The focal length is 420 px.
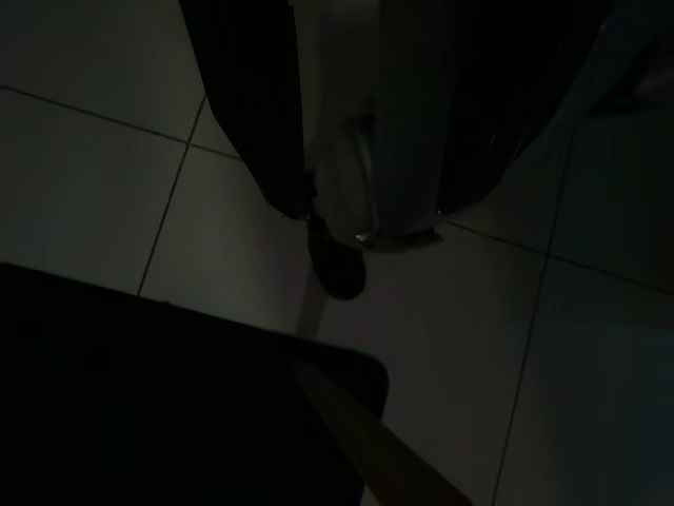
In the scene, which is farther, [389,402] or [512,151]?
[389,402]

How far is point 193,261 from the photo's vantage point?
0.606 meters

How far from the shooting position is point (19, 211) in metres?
0.590

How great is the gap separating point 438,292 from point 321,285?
17.9 cm

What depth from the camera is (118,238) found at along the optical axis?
1.969 ft

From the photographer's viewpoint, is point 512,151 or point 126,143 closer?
point 512,151

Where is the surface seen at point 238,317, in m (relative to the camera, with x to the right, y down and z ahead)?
(-0.143, 0.082, 0.604)

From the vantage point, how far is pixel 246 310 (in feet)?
1.993

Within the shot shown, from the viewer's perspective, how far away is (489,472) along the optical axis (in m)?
0.639

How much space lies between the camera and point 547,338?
65.6 cm

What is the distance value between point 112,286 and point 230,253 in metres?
0.172

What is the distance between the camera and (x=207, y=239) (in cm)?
61.0

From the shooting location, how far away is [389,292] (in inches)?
24.75

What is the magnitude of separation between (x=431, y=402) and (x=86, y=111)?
668 mm

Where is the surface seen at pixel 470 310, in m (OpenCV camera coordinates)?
(0.205, 0.076, 0.645)

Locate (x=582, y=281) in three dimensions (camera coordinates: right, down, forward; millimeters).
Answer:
(392, 33, 664)

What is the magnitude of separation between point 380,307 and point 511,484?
344 millimetres

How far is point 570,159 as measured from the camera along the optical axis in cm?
66.8

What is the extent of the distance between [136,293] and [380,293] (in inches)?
13.90

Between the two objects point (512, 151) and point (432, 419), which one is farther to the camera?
point (432, 419)

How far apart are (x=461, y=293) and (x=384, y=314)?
12.5 cm
